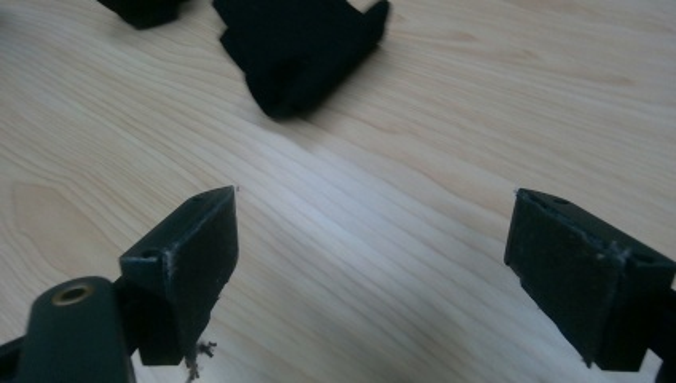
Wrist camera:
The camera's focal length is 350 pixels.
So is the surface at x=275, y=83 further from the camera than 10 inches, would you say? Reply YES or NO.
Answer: NO
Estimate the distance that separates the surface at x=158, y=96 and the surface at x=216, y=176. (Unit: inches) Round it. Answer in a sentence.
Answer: In the real scene, the surface at x=158, y=96 and the surface at x=216, y=176 are separated by 3 inches, point to point.
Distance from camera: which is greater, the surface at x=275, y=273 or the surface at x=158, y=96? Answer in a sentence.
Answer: Of the surface at x=275, y=273 and the surface at x=158, y=96, the one with the larger depth is the surface at x=158, y=96.
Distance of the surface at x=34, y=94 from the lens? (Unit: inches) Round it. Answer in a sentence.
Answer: The distance between the lens and the surface at x=34, y=94 is 9 inches.
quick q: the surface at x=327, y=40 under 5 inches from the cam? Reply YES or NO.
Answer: NO
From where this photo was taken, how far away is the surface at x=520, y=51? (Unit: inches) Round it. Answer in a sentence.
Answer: From the viewpoint of this photo, the surface at x=520, y=51 is 8 inches away.
